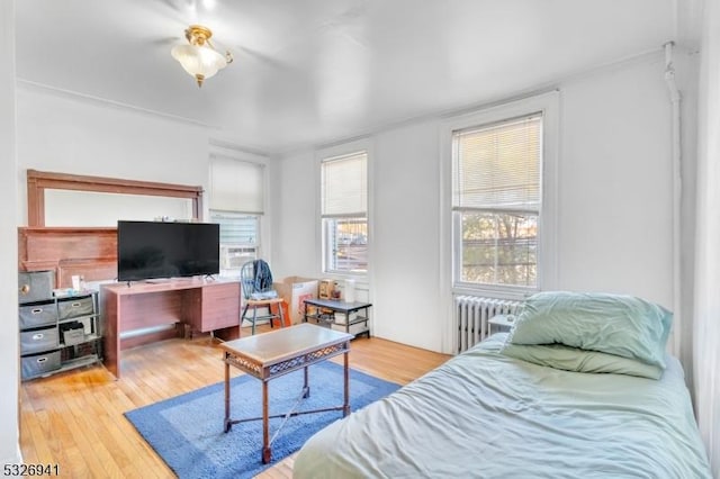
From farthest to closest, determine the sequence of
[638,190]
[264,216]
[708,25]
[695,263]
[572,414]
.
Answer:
[264,216], [638,190], [695,263], [708,25], [572,414]

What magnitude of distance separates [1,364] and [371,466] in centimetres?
186

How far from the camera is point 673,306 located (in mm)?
2443

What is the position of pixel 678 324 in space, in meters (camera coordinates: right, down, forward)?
(2.21, 0.59, 2.41)

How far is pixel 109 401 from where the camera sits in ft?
8.71

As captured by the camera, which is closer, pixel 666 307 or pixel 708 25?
pixel 708 25

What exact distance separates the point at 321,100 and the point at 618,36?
2.32 meters

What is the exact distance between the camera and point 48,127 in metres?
3.21

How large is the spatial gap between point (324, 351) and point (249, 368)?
49cm

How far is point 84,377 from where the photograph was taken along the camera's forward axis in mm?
3104

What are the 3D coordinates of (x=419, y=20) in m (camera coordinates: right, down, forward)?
(0.36, -1.32, 2.10)

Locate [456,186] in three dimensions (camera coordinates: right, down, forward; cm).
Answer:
(100, -55, 361)

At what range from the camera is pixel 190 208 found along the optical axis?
4199 millimetres

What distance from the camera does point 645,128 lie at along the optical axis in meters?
2.55

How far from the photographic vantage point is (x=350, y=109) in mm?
3584

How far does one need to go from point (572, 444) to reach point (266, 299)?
3.67 meters

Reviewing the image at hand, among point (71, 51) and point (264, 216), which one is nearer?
point (71, 51)

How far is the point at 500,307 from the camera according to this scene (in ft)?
10.6

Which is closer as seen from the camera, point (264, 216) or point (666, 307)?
point (666, 307)

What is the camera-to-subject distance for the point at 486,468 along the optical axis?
1.04m

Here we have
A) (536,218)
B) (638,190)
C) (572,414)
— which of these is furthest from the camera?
(536,218)

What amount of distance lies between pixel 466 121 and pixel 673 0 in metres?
1.69

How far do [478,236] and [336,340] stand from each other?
1.94 meters
